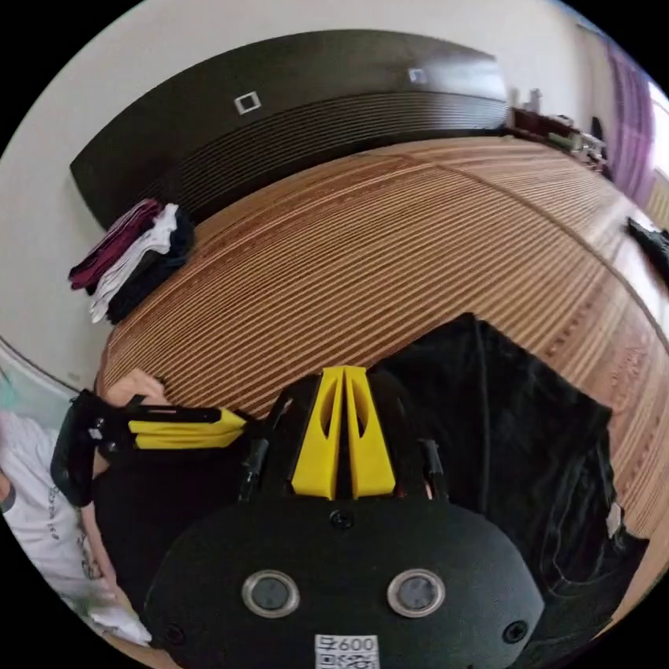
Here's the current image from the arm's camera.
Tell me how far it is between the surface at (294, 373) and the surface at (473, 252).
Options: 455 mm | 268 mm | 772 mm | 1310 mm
455 mm
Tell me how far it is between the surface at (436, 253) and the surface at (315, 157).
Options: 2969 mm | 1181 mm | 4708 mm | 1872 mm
1181 mm
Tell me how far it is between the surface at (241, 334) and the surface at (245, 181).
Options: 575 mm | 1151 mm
1151 mm
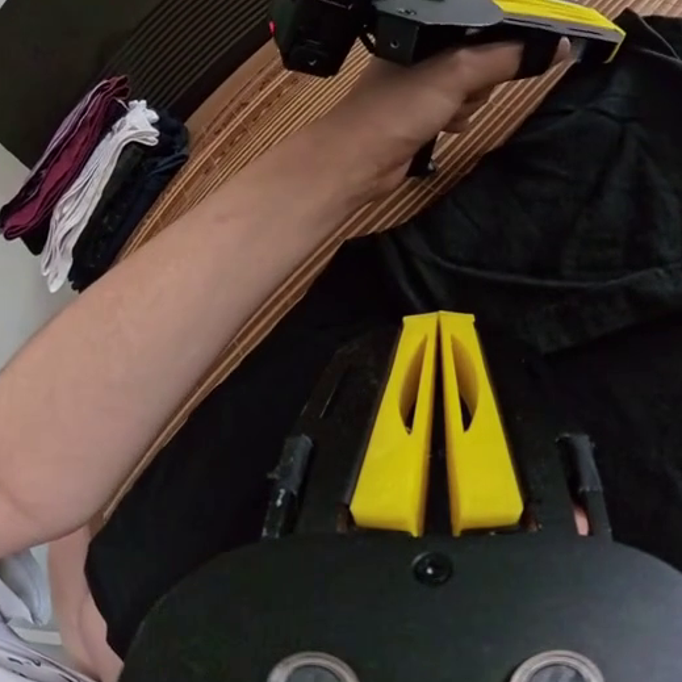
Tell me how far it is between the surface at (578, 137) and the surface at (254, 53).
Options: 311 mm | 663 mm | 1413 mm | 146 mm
1413 mm
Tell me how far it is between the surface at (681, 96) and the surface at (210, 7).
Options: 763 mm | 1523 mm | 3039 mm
1523 mm
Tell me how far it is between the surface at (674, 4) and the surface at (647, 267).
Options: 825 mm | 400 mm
400 mm
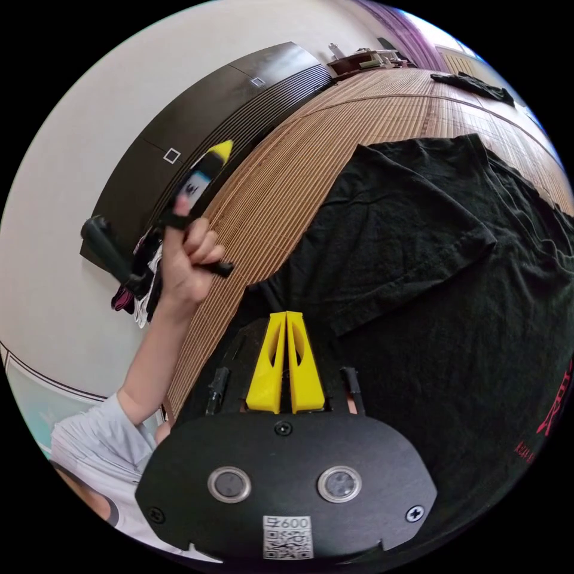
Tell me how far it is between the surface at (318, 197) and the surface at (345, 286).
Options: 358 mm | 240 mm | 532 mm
240 mm
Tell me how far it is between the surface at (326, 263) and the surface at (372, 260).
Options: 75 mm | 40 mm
75 mm
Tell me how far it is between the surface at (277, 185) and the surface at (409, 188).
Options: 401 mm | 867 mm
401 mm
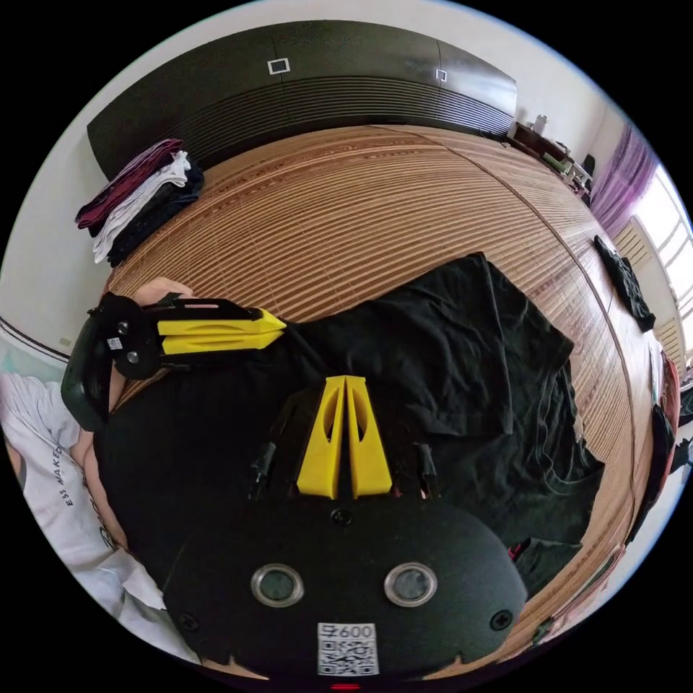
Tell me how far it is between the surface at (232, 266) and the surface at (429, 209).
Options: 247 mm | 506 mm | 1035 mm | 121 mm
506 mm
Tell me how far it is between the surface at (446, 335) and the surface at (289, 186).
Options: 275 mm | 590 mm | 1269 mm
590 mm
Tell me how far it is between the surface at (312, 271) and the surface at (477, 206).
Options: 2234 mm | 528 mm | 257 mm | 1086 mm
528 mm
